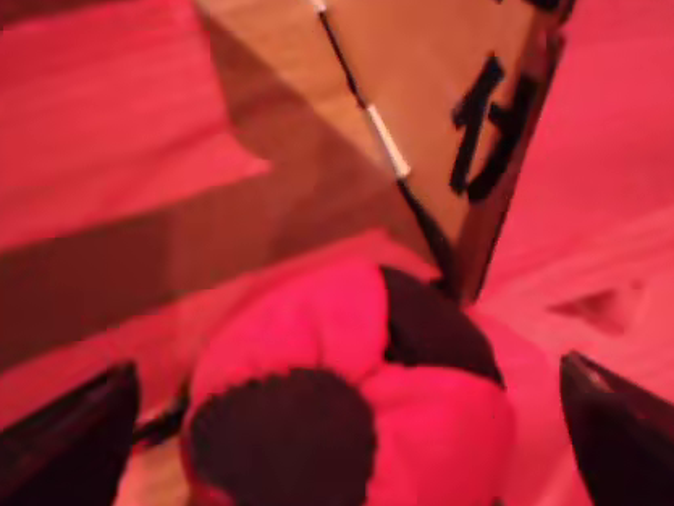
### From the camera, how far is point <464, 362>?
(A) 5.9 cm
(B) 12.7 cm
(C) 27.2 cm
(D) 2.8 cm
B

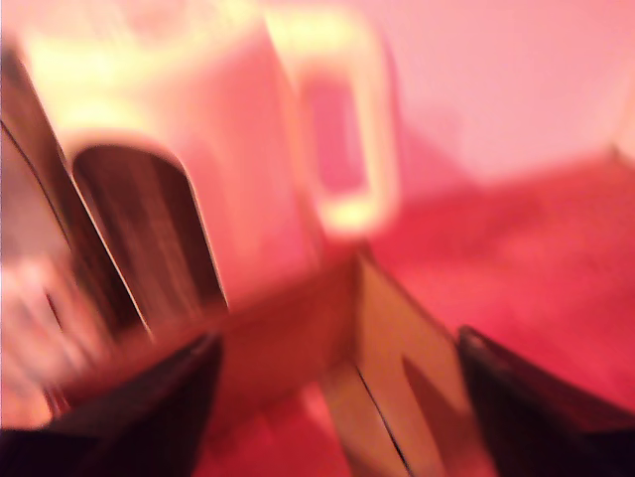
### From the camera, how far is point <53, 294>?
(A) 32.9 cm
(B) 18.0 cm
A

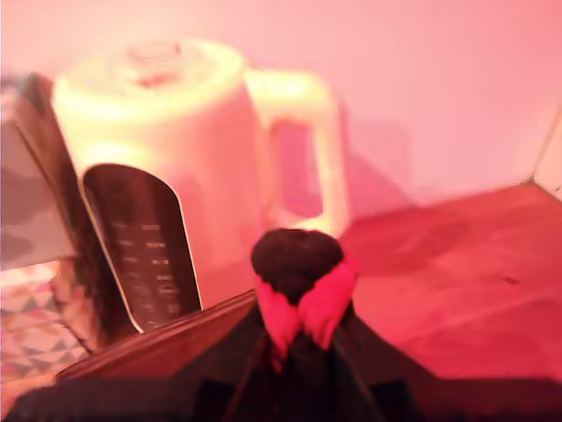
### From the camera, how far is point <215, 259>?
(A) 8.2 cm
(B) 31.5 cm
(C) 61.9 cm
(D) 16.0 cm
B

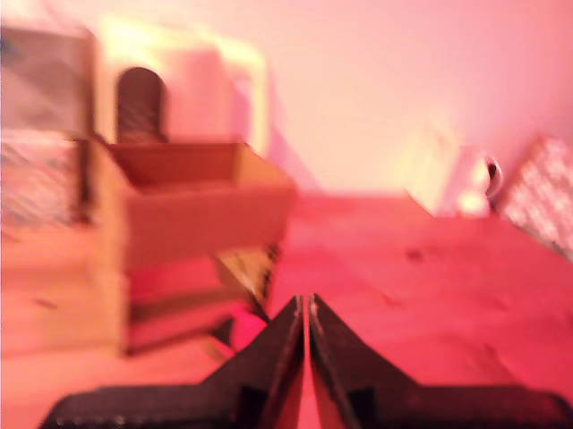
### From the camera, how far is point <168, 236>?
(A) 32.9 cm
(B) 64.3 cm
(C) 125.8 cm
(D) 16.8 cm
A

